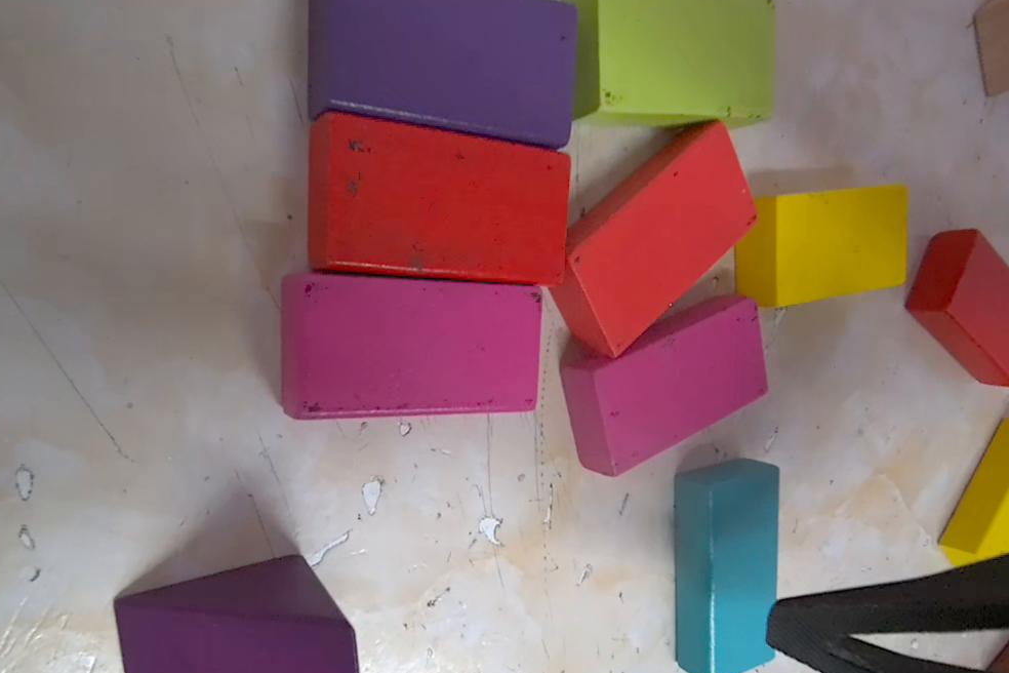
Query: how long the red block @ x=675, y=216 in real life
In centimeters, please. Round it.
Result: 6 cm
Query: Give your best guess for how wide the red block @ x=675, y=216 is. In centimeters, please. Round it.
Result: 3 cm
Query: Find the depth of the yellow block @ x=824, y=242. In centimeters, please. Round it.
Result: 21 cm
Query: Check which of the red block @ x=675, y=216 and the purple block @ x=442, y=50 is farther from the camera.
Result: The red block
